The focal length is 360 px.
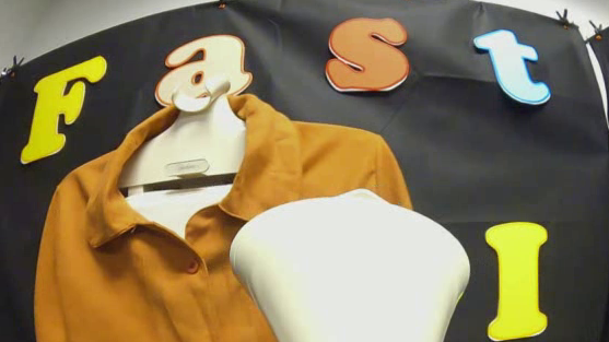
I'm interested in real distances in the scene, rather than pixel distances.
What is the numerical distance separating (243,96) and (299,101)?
39.1 cm

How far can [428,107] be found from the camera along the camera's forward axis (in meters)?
0.77

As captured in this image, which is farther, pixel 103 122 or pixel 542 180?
pixel 103 122

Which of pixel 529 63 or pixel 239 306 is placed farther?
pixel 529 63

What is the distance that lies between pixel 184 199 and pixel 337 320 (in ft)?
0.86

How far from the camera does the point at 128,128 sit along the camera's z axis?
78.3cm

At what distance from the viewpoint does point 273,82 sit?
794 millimetres

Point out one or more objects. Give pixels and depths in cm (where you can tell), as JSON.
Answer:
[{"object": "steamer", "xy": [352, 335], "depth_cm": 9.7}, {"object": "white hanger", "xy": [186, 150]}]

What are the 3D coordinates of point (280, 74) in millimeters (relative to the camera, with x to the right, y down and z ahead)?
(-62, -257, 801)

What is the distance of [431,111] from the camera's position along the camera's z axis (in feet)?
2.51

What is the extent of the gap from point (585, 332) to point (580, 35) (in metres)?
1.08

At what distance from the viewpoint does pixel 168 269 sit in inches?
11.56

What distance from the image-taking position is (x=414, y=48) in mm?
807

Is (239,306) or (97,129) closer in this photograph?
(239,306)

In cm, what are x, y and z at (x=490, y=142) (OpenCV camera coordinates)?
(41.3, -9.5, 74.5)

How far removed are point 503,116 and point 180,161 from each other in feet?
2.38

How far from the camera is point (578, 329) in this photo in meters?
0.62

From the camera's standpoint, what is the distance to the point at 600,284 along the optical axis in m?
0.65
